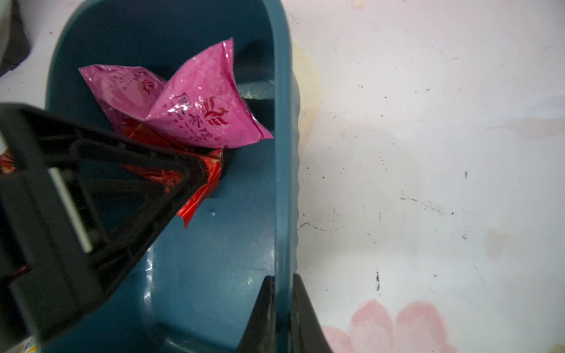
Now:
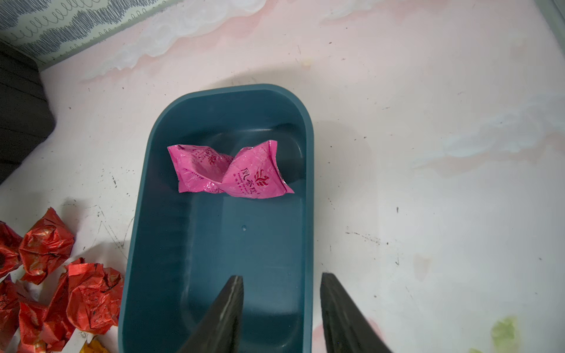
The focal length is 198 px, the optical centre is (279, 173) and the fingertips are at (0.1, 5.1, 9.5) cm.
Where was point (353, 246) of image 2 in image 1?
[410, 214]
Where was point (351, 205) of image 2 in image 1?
[407, 166]
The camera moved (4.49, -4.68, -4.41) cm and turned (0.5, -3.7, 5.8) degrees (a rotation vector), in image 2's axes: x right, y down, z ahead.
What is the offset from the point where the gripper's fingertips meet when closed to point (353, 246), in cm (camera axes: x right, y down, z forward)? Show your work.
In image 1: (410, 214)
Lens distortion: small
With the camera's turn undone = (410, 214) rotated by (-0.5, 3.7, -5.8) degrees = (433, 203)
Shift in x = 433 - 353 = 80 px
Pixels from centre = 433 - 279 = 154 px
Depth = (focal length * move right - pixels from centre * move ahead) / shift = (198 * 4.49 - 154 * (-4.41)) / 80 = (889.02 - (-679.14)) / 80 = 1568.16 / 80 = 19.6 cm
Right of the camera ≈ 7.4 cm
Down from the camera ≈ 6.7 cm
From the fingertips = (right, down, depth) - fingertips = (7.4, 6.7, 19.6) - (0.1, 5.1, 9.5) = (7.3, 1.6, 10.1) cm
Would the fingertips close on that exact spot? no
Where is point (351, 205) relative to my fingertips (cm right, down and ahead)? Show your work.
In image 1: (407, 166)
Lens distortion: small
With the camera's turn undone = (407, 166) rotated by (-0.5, 3.7, -5.8) degrees = (424, 153)
Shift in x = 424 - 351 = 73 px
Pixels from centre = 424 - 279 = 145 px
Depth = (focal length * move right - pixels from centre * move ahead) / shift = (198 * 4.49 - 145 * (-4.41)) / 73 = (889.02 - (-639.45)) / 73 = 1528.47 / 73 = 20.9 cm
Right of the camera ≈ 7.6 cm
Down from the camera ≈ 3.1 cm
From the fingertips = (right, down, depth) - fingertips = (7.6, 3.1, 20.9) - (0.1, 5.1, 9.5) = (7.5, -2.0, 11.4) cm
Would the fingertips close on that exact spot? no
